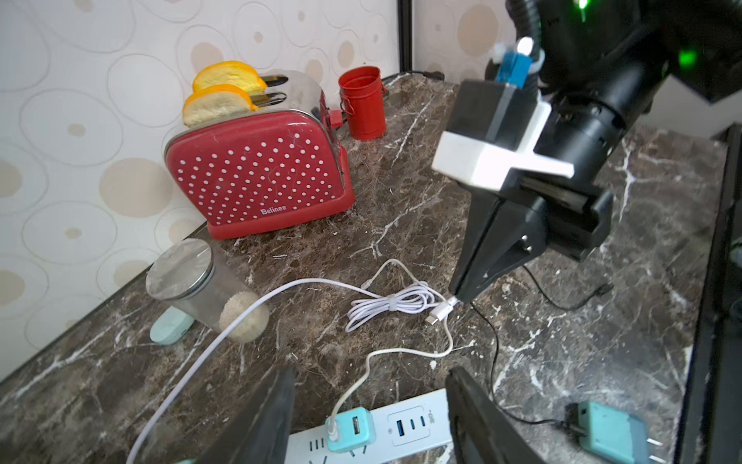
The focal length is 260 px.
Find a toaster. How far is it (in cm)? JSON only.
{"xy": [259, 166], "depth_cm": 38.9}
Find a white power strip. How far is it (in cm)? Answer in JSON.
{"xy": [410, 424], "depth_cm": 27.0}
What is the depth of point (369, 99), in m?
0.554
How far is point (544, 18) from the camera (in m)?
0.151
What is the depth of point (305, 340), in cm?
36.7
